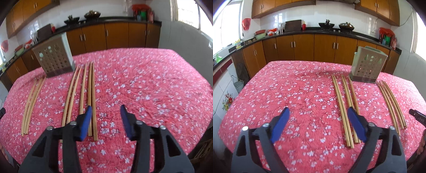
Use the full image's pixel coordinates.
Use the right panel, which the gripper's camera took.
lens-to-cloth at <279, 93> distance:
25cm
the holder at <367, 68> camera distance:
28cm
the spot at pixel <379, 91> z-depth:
28cm
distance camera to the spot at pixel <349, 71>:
38cm
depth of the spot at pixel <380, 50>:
117cm
